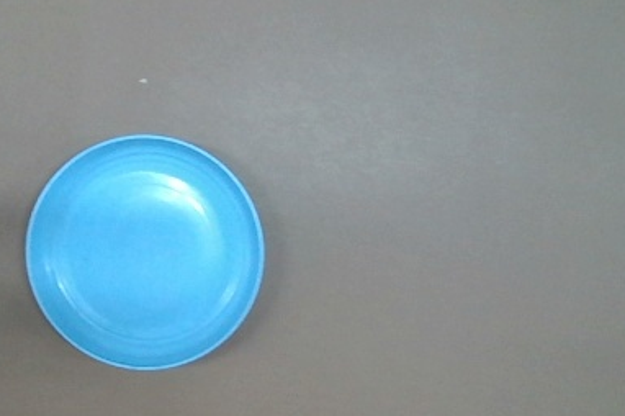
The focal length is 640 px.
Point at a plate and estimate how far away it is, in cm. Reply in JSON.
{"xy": [146, 236], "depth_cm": 54.0}
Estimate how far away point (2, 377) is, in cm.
55.5
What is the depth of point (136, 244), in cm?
54.0
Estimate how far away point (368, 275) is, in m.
0.554
